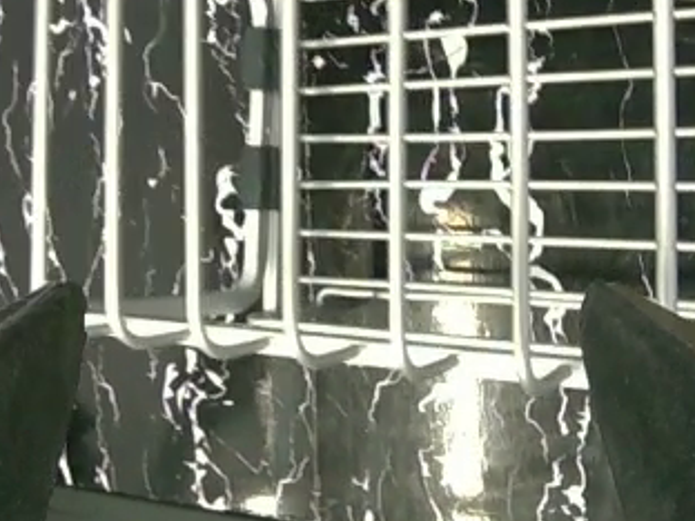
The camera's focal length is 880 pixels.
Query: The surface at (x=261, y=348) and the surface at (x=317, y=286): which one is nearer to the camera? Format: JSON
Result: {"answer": "surface at (x=261, y=348)"}
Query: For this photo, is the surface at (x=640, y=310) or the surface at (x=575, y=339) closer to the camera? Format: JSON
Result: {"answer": "surface at (x=640, y=310)"}
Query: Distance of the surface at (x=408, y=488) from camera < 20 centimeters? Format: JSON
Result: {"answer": false}
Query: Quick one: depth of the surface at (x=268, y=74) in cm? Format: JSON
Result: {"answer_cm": 40.1}
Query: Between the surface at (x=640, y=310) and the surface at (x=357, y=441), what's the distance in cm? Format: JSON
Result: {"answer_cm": 36.8}
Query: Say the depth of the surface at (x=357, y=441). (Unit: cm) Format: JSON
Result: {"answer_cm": 48.1}
